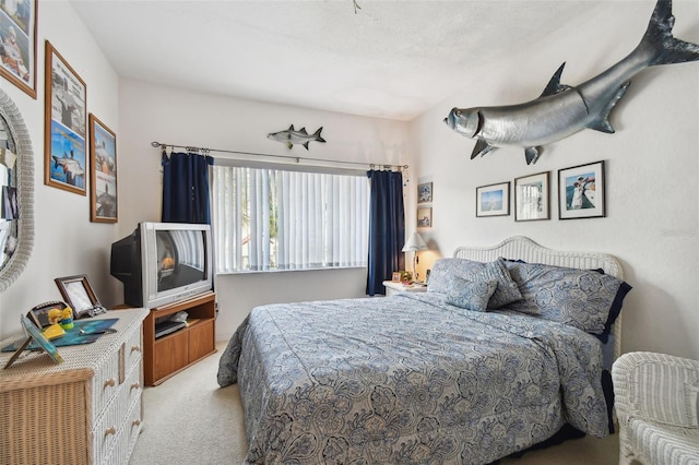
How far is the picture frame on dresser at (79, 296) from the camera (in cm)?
170.9
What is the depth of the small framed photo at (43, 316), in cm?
138.4
